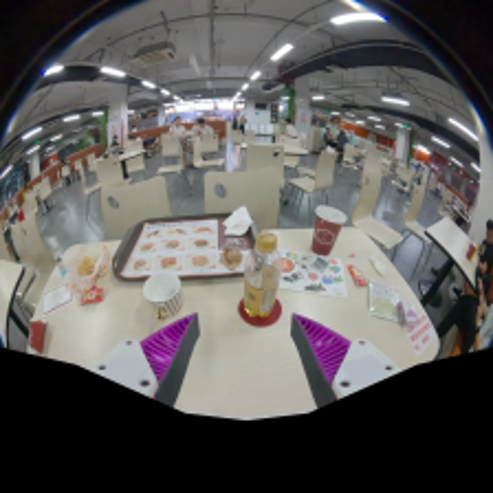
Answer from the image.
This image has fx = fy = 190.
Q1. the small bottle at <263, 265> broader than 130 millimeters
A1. No

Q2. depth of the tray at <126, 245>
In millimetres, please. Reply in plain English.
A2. About 498 millimeters.

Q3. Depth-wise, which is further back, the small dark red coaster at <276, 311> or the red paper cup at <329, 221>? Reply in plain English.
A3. The red paper cup is the more distant one.

